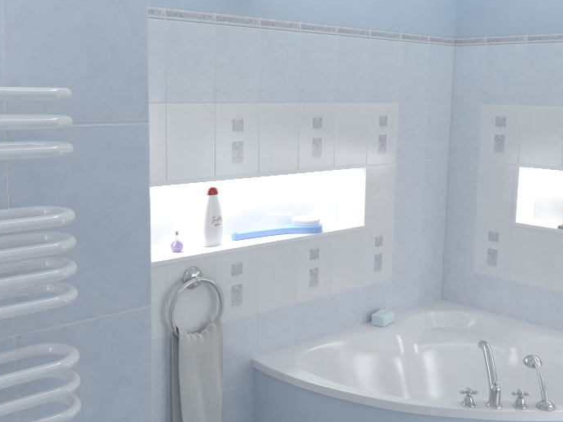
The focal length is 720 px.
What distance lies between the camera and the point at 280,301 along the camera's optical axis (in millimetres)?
3560

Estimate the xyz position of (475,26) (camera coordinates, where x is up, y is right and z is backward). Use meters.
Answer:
(1.07, 1.12, -4.14)

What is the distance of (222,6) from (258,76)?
1.17 feet

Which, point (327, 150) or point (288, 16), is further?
point (327, 150)

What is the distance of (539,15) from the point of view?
12.6ft

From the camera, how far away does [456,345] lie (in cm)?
397

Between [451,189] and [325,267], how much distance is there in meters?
1.10

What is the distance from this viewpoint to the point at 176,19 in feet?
9.66

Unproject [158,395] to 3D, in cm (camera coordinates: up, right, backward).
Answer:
(-80, -53, -314)

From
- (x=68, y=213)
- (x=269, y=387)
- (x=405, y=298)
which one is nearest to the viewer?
(x=68, y=213)

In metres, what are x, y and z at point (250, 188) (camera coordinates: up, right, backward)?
(0.11, -0.16, -3.58)

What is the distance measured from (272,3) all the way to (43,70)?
7.52ft

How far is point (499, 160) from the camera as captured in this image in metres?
4.11

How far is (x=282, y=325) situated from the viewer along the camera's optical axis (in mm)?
3594

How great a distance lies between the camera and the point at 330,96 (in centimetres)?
361

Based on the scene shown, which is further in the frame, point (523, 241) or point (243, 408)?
point (523, 241)

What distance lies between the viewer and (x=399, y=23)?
3.89 meters

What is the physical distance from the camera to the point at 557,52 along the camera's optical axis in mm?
3791

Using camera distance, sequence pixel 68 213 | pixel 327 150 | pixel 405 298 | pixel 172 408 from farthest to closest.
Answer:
pixel 405 298
pixel 327 150
pixel 172 408
pixel 68 213

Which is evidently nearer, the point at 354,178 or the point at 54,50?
the point at 54,50

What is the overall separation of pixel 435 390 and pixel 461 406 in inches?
37.6

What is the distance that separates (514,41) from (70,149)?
3.44 metres

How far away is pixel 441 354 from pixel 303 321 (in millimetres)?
844
